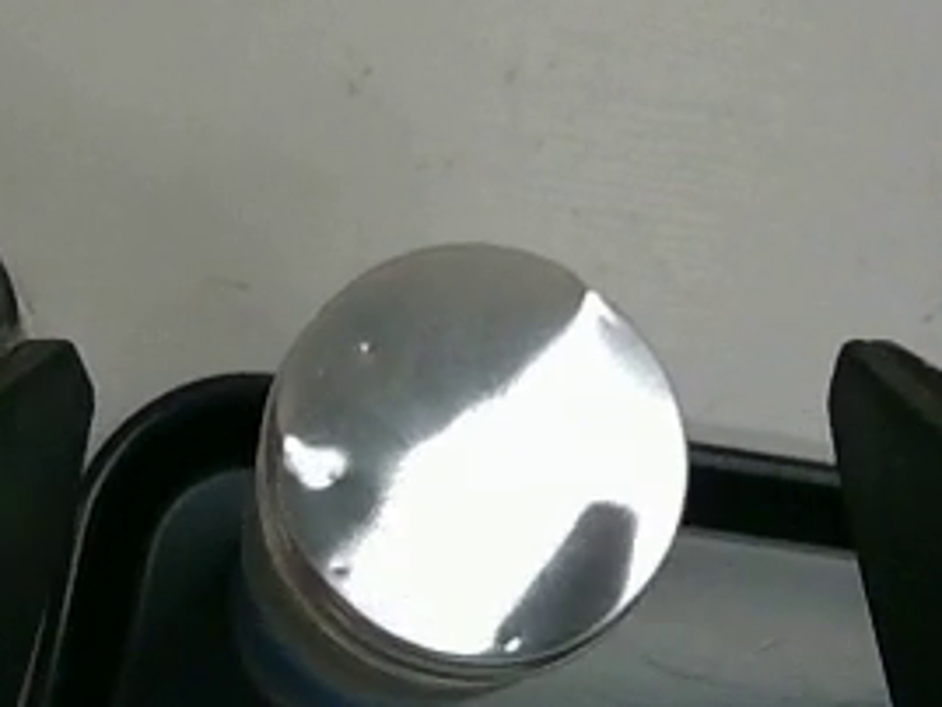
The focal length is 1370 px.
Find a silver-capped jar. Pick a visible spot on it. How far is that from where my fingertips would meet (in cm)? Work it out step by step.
Where the fingertips would meet: pixel (452, 375), depth ≈ 14.9 cm
Silver-capped jar: pixel (471, 449), depth ≈ 18.2 cm
Forward = object depth - fingertip depth = 18.2 - 14.9 = 3.3 cm
Right of the fingertips ≈ 0.1 cm
Down from the fingertips ≈ 1.4 cm
Total distance = sqrt(forward^2 + right^2 + down^2) = sqrt(3.3^2 + 0.1^2 + 1.4^2) = 3.6 cm
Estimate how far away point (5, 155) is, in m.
0.342
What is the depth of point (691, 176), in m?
0.382
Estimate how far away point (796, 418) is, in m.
0.359
